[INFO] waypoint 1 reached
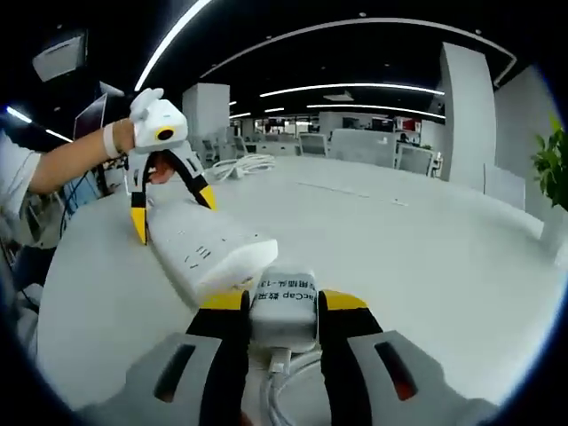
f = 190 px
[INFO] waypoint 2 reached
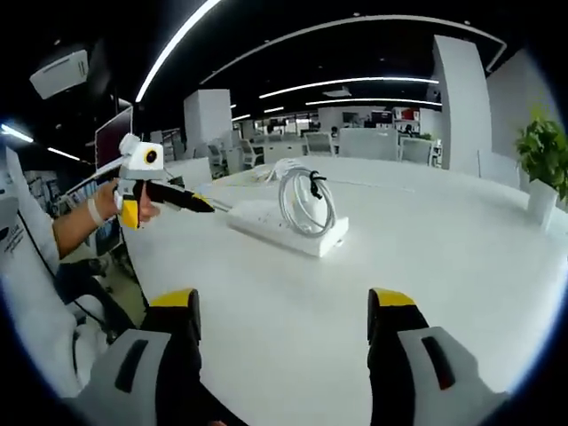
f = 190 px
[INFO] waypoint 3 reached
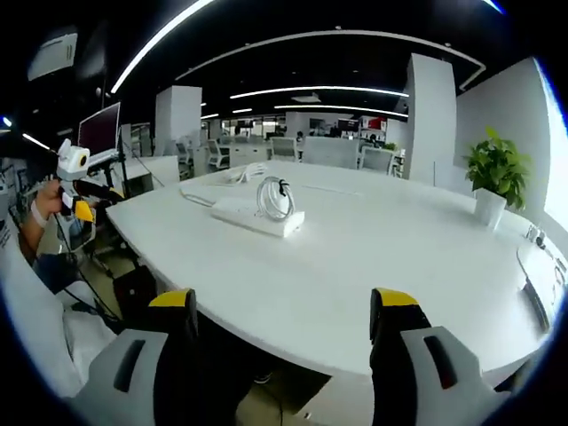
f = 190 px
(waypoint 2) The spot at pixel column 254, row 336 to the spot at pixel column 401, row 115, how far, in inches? The distance is about 230.5 inches.
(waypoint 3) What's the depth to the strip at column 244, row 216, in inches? 15.5 inches or so.
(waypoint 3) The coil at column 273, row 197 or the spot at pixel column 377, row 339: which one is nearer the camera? The spot at pixel column 377, row 339 is closer.
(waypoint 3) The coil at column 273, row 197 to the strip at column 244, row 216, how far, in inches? It's about 4.1 inches.
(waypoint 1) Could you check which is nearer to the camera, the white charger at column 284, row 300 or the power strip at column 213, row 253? Should be the white charger.
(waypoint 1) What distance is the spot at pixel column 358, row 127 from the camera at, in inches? I'd say 181.0 inches.
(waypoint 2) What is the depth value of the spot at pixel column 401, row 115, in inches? Somewhere near 158.3 inches.
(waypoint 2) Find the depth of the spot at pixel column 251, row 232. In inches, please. 12.5 inches from the camera.
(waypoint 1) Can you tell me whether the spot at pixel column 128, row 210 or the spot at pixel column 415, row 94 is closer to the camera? That's the spot at pixel column 128, row 210.
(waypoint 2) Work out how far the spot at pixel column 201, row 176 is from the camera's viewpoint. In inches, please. The camera is 82.3 inches from the spot at pixel column 201, row 176.
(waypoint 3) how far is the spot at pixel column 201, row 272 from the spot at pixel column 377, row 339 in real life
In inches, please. 9.9 inches or so.
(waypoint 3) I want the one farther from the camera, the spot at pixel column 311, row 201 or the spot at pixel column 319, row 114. That would be the spot at pixel column 319, row 114.
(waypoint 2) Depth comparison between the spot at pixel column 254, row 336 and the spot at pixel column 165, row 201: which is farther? The spot at pixel column 165, row 201, it's more distant.
